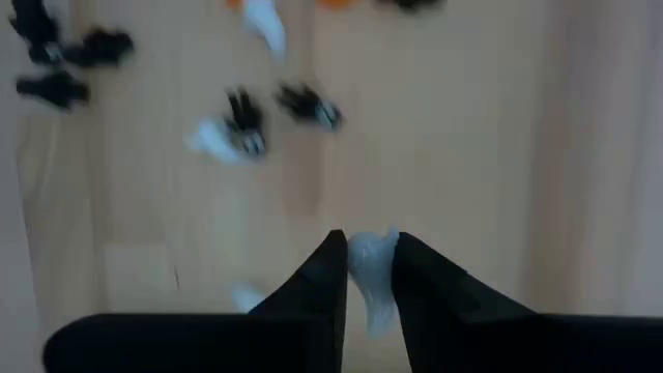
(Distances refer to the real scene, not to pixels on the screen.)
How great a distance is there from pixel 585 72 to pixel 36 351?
0.36 metres

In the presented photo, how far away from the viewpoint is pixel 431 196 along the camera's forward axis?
18.2 cm

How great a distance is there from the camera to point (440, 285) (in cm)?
6.9

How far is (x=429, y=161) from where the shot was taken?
180mm

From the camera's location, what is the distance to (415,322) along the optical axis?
80 mm

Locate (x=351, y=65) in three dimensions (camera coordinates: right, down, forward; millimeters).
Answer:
(10, -64, 177)

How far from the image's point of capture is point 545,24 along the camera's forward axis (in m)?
0.17

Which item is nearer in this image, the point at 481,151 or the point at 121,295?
the point at 481,151

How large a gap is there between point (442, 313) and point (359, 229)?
12.3cm

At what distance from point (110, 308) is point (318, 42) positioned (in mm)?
204

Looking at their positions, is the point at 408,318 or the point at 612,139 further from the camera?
the point at 612,139

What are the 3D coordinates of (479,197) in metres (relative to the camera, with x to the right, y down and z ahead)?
(0.078, 0.005, 0.180)

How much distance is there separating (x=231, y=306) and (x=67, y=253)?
0.11 metres

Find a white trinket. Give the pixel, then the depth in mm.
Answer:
[369,258], 102 mm

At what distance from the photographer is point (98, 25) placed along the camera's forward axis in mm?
186

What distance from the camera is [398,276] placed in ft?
0.30

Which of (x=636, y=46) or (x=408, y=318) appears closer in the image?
(x=408, y=318)

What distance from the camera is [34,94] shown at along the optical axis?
185 millimetres
